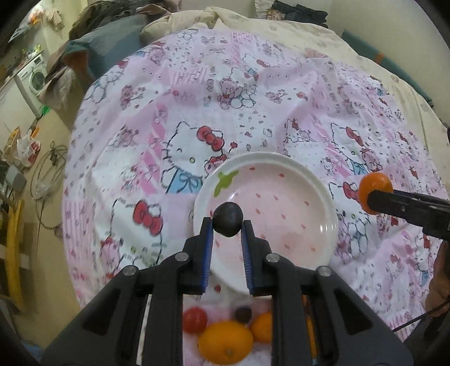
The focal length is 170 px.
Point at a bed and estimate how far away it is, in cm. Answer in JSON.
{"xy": [295, 84], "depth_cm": 35.4}
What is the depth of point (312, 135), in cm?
31.2
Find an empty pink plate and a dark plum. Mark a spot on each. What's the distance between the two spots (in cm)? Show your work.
Empty pink plate: at (323, 203), depth ≈ 23.0 cm
Dark plum: at (228, 219), depth ≈ 11.7 cm
Offset in the image plane ≈ 14.5 cm
Depth offset = 23.0 − 11.7 = 11.3 cm
Total distance = √(offset in the image plane² + depth offset²) = √(14.5² + 11.3²) = 18.4 cm
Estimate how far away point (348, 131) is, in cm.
31.7
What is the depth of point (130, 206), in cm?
19.8
